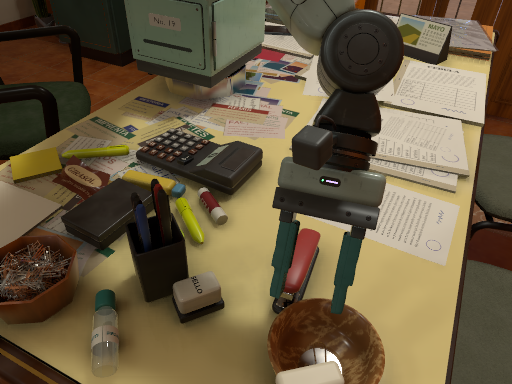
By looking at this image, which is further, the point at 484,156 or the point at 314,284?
the point at 484,156

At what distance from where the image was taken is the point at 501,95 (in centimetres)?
244.7

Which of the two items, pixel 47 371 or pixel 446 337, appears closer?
pixel 47 371

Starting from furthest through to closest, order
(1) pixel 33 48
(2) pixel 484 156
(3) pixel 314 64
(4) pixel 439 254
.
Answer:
1. (1) pixel 33 48
2. (2) pixel 484 156
3. (3) pixel 314 64
4. (4) pixel 439 254

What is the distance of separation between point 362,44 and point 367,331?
0.283m

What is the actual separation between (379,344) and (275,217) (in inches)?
10.45

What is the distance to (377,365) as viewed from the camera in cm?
40.1

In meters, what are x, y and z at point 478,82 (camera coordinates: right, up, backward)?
(0.556, 0.274, -1.039)

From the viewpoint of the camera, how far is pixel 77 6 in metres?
2.799

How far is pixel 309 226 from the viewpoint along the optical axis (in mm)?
622

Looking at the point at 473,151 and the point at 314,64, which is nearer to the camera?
the point at 473,151

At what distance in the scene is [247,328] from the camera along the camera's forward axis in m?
0.483

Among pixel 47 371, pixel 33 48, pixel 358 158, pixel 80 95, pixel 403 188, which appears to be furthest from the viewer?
pixel 33 48

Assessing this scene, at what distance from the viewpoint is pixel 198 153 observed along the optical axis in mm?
733

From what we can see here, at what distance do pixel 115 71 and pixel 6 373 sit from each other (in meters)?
2.804

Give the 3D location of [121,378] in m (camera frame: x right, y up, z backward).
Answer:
(-0.140, -0.194, -0.433)

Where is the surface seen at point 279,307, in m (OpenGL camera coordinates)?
(0.028, -0.139, -0.499)

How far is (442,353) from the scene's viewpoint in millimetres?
465

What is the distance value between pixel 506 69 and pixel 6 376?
8.881 ft

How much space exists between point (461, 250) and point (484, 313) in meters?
0.360

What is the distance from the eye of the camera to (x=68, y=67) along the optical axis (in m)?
2.963

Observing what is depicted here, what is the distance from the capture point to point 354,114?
1.182 ft

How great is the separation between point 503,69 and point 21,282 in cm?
265.8
